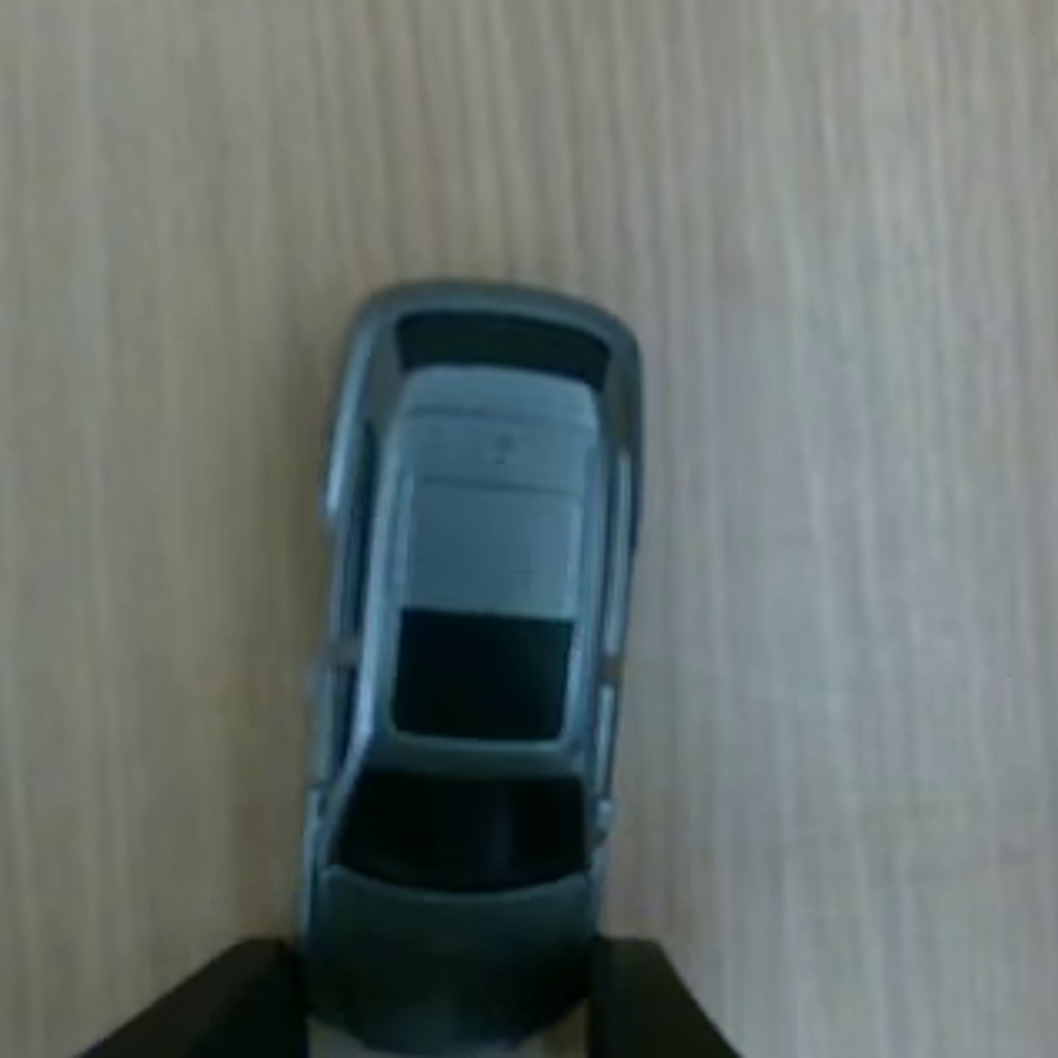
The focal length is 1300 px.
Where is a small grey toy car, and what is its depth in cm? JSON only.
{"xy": [478, 642], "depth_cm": 10.5}
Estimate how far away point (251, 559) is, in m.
0.121
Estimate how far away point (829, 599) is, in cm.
13.3
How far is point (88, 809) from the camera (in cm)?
11.9
